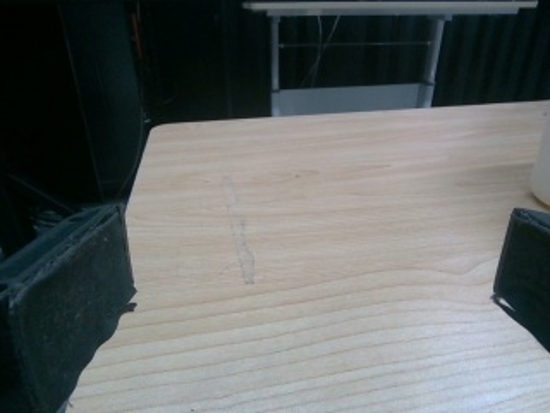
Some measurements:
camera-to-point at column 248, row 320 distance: 19.9 cm
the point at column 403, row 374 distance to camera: 17.0 cm
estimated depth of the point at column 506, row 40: 141.9 cm
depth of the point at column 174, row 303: 21.1 cm
